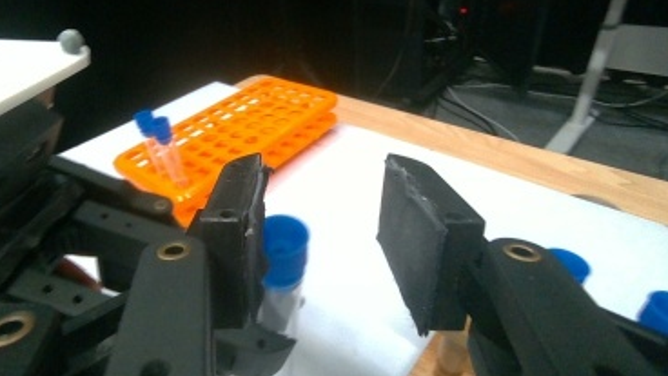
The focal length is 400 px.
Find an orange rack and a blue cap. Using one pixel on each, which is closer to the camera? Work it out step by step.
Orange rack: pixel (273, 117), depth ≈ 44.9 cm
Blue cap: pixel (285, 233), depth ≈ 11.0 cm
Depths: 11.0 < 44.9
Closer: blue cap
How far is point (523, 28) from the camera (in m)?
1.48
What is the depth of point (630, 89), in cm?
166.1
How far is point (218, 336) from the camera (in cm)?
12.2
